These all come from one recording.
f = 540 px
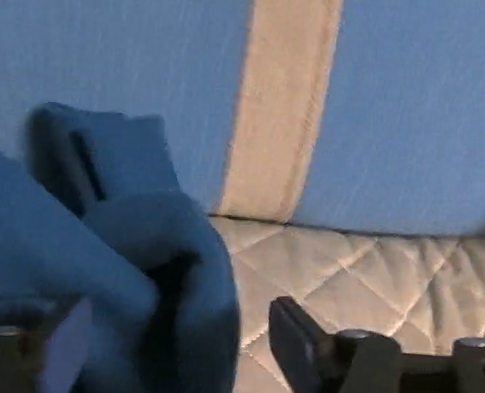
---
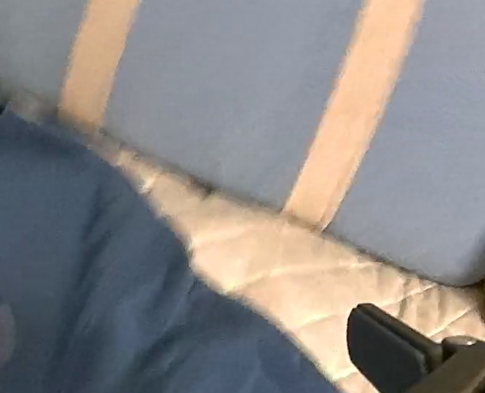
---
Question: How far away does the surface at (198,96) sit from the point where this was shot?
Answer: 44.1 cm

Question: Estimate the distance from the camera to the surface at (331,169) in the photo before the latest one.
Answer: 28.3 cm

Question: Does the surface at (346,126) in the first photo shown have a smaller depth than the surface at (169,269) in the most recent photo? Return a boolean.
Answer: true

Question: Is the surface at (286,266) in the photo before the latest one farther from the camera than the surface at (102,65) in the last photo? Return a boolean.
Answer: false

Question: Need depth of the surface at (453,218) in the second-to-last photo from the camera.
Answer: 31.0 cm

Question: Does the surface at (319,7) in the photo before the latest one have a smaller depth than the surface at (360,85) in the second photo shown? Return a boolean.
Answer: true

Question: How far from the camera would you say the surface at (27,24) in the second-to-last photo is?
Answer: 23.2 cm

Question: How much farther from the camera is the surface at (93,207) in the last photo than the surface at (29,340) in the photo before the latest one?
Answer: 31.0 cm

